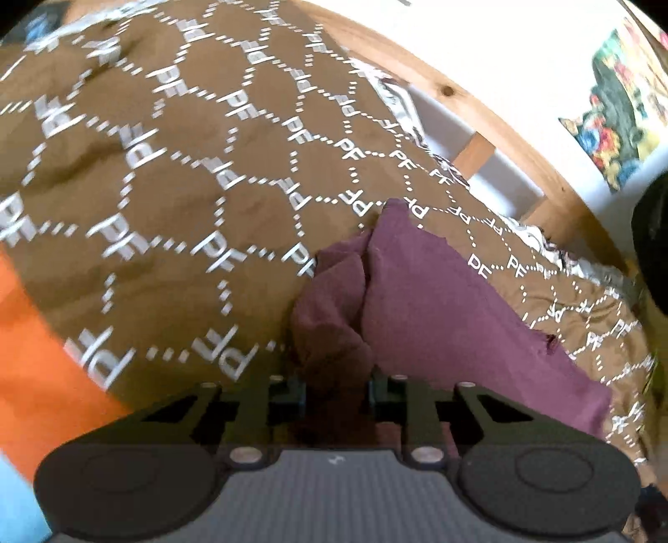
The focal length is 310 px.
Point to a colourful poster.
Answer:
(618, 109)

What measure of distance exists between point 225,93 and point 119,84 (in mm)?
101

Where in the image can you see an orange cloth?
(38, 368)

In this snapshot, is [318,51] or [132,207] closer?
[132,207]

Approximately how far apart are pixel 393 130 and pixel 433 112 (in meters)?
0.156

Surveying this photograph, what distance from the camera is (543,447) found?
2.07 inches

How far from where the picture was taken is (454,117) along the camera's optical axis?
0.457m

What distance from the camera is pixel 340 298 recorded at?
0.626 feet

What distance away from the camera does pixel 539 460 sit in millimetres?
48

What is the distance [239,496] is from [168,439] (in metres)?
0.027

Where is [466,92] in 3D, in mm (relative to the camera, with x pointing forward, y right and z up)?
(409, 216, 329)

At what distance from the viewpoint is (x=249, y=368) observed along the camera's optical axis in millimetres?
168

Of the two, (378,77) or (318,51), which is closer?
(318,51)

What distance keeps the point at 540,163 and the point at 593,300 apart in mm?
263

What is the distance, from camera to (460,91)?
16.19 inches

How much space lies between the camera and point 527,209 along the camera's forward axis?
529 millimetres

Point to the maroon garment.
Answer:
(439, 318)

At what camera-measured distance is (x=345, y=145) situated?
1.076 ft

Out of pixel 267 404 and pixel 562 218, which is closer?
pixel 267 404

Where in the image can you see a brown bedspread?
[167,188]

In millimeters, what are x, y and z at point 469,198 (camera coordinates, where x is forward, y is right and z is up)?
(395, 184, 128)

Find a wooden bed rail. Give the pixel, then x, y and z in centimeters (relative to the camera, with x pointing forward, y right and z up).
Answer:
(443, 88), at (41.6, 17.6, 33.5)
